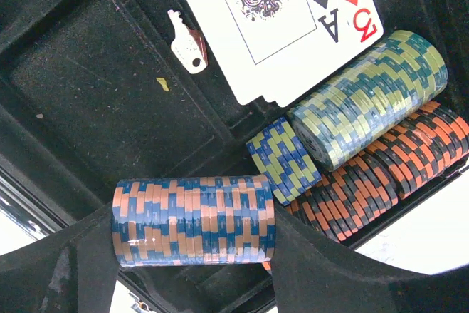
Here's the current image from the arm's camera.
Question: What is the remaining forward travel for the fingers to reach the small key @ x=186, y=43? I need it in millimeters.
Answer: Approx. 65 mm

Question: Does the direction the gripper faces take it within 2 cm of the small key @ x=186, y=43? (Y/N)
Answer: N

